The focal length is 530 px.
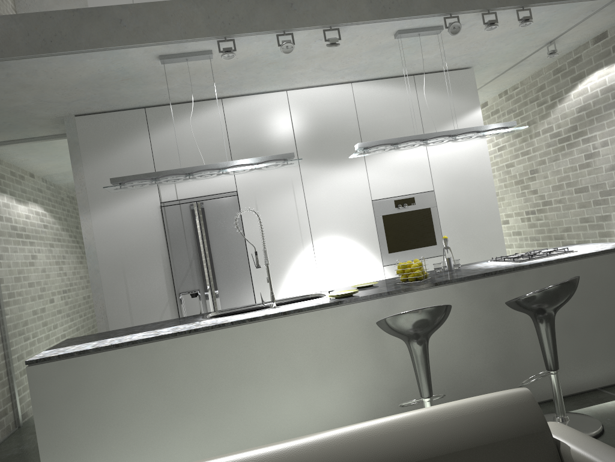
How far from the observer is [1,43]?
144 inches

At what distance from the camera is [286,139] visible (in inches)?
216

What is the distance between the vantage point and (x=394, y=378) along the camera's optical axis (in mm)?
3589

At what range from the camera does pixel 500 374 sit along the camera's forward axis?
12.2 ft

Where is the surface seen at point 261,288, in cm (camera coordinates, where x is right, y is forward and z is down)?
(-46, 537, 58)

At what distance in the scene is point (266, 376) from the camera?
11.3 feet

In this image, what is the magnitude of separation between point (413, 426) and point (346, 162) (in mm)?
3934

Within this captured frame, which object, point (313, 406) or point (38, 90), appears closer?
point (313, 406)

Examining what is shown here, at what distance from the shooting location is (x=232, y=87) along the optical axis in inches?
203

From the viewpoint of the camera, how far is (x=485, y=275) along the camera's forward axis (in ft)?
12.2

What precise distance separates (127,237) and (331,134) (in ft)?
7.56

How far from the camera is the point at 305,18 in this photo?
4.03 m

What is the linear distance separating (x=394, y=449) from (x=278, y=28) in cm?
316

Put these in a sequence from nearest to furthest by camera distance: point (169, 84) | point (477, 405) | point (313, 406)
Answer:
point (477, 405) → point (313, 406) → point (169, 84)

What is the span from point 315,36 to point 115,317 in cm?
317

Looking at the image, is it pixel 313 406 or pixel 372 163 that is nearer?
pixel 313 406

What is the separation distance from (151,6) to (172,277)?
2497mm

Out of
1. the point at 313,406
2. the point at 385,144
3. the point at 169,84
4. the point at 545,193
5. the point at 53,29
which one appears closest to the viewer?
the point at 313,406

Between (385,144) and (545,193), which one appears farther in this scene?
(545,193)

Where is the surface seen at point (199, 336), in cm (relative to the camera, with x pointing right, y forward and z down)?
(-69, 340, 67)

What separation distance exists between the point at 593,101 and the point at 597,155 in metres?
0.57

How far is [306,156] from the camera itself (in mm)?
5508

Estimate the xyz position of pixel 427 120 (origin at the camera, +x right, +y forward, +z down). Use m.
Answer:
(1.29, 5.74, -1.19)
